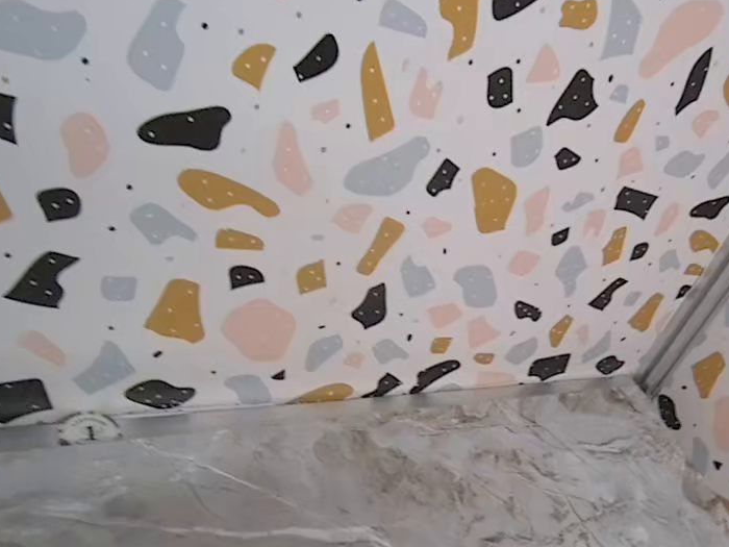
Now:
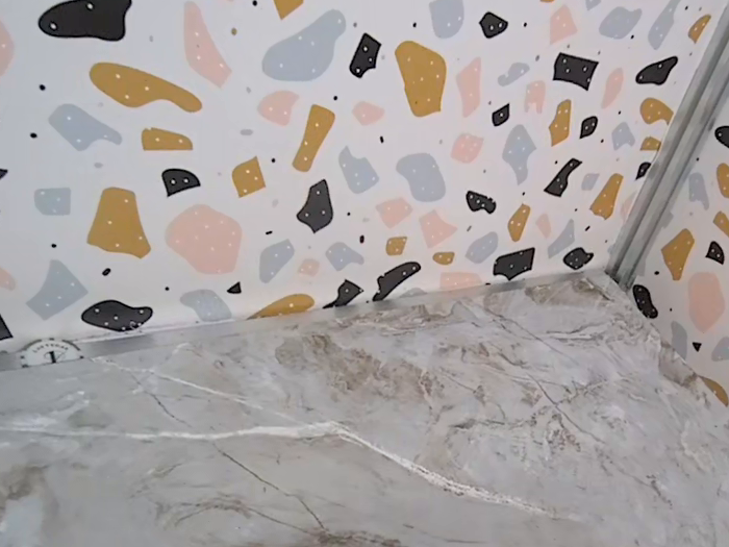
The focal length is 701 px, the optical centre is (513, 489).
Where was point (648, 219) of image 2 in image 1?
[682, 336]
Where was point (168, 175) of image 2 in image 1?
[234, 271]
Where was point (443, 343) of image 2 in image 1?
[477, 447]
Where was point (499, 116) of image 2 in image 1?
[558, 237]
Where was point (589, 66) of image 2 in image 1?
[649, 199]
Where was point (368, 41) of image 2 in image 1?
[448, 165]
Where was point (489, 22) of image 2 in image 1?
[564, 156]
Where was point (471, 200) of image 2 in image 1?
[518, 309]
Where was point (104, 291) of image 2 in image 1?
[152, 371]
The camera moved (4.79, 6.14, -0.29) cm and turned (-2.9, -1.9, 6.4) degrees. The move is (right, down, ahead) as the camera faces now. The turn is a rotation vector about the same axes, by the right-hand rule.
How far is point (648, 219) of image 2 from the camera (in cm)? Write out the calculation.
Match in image 1: (682, 336)
Lens distortion: small, but non-square pixels can throw off triangulation
Depth by eye ≈ 82.6 cm
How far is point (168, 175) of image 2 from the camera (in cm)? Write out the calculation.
Match in image 1: (234, 271)
Lens distortion: small, but non-square pixels can throw off triangulation
Depth by eye ≈ 49.7 cm
